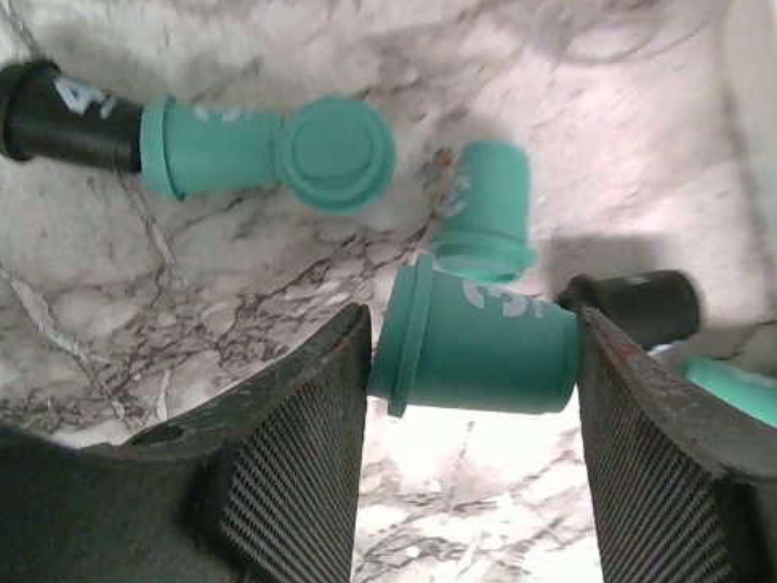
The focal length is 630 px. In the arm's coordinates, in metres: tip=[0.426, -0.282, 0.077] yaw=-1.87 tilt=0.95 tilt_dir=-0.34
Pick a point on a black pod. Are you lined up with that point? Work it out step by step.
Black pod: pixel (40, 112)
Where the gripper would land, going straight down: (457, 319)
Gap right in the image ≈ -0.132 m
Gap up in the image ≈ 0.064 m
Image right, in the arm's axes = (cos(yaw), sin(yaw)) = (cos(-1.87), sin(-1.87)) = (-0.295, -0.956)
Image up, in the arm's axes = (-sin(yaw), cos(yaw)) = (0.956, -0.295)
Move = gap right × image right + gap up × image up = -0.132 × (-0.295, -0.956) + 0.064 × (0.956, -0.295) = (0.100, 0.107) m
Goal = tip + move = (0.426, -0.282) + (0.100, 0.107) = (0.526, -0.175) m
Distance to move = √(0.100² + 0.107²) = 0.146 m
Lined up (within 0.02 m)? 0.146 ≥ 0.02, so no
